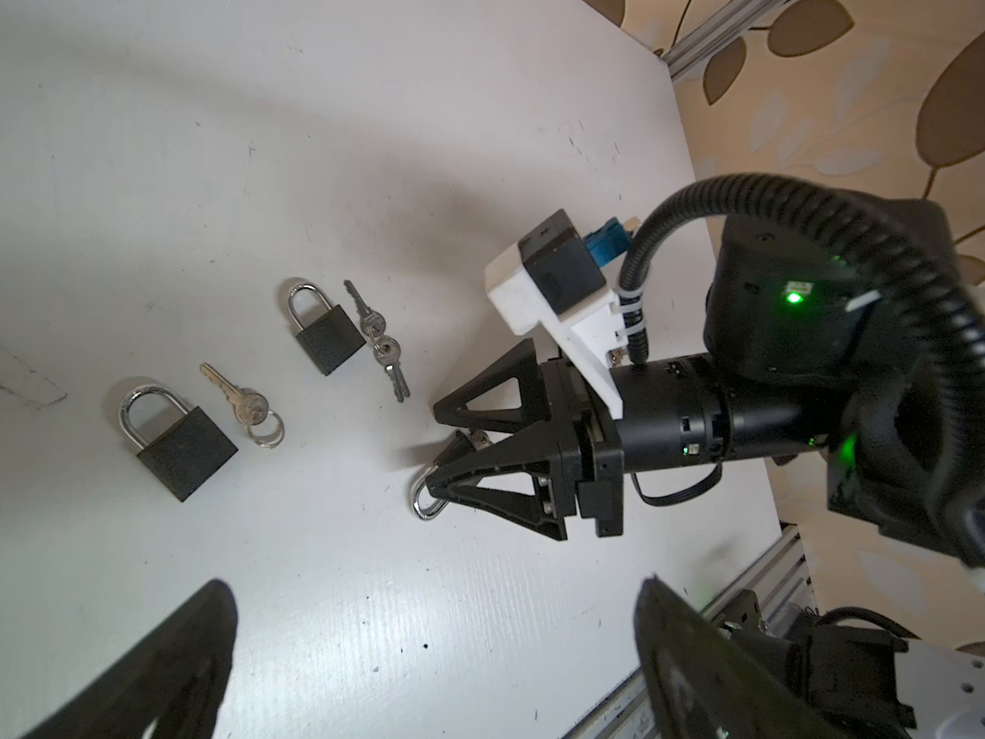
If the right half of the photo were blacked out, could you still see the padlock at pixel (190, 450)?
Yes
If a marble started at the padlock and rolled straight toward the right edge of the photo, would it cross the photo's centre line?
Yes
